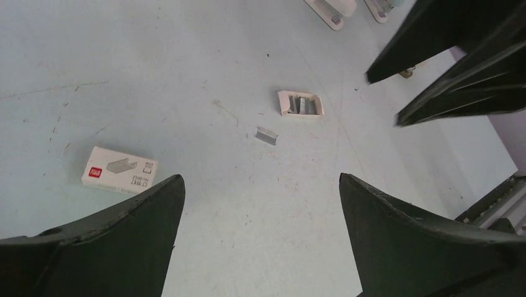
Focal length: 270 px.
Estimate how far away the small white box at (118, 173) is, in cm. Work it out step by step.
Physical span ≈ 3.3 cm
Edges: (115, 190), (124, 153)
Span in pixels = √((124 − 115)² + (190 − 153)²) = 38 px
Distance from the camera = focal length × physical span / span in pixels = 270 × 3.3 / 38 = 23.4 cm
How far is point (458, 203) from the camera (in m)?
0.443
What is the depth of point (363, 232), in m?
0.115
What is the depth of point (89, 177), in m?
0.221
